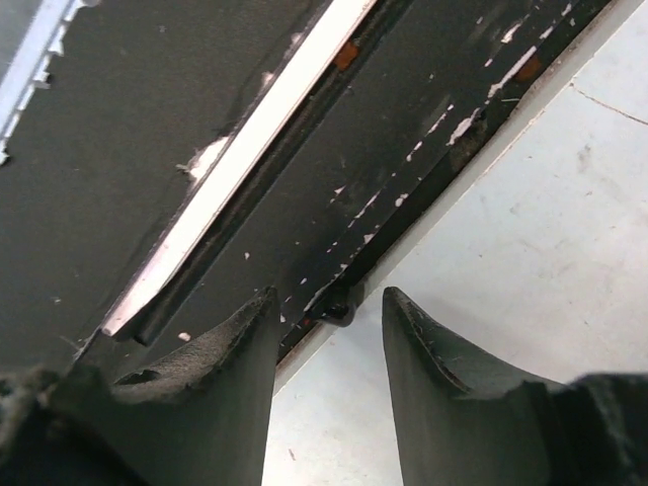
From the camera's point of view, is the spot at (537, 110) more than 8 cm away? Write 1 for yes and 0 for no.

1

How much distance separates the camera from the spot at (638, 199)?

15.2 cm

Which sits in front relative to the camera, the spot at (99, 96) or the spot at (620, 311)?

the spot at (99, 96)

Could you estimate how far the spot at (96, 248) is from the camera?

15.9 cm

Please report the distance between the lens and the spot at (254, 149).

14.8 cm

